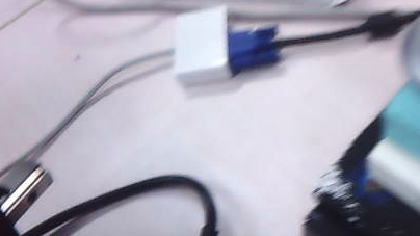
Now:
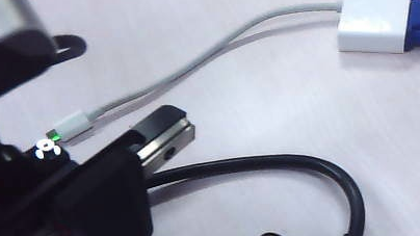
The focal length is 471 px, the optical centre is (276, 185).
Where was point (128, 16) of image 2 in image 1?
out of view
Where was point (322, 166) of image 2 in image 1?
[178, 180]
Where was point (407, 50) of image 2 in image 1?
[234, 74]
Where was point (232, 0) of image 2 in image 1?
[86, 63]
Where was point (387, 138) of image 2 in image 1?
[229, 147]
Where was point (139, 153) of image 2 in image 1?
[5, 202]
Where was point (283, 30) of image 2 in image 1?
[133, 79]
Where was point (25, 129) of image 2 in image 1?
out of view
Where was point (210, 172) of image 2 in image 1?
[91, 208]
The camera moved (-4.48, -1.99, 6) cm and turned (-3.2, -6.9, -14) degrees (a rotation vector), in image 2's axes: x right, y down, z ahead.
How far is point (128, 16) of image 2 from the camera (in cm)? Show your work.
Same point in image 1: out of view, so can't triangulate
Depth by eye ≈ 34.0 cm
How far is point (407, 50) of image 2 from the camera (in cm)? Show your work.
Same point in image 1: (234, 74)
Lens distortion: small
Without the rotation = (234, 74) rotated by (3.2, 6.9, 14) degrees = (322, 46)
Shift in x = 322 − 407 = -85 px
Pixels from centre = 322 − 276 = 46 px
Depth = (focal length × move right − pixels from centre × move ahead) / shift = (471 × (-4.48) − 46 × 6) / (-85) = (-2110.08 − 276) / (-85) = -2386.08 / (-85) = 28.1 cm
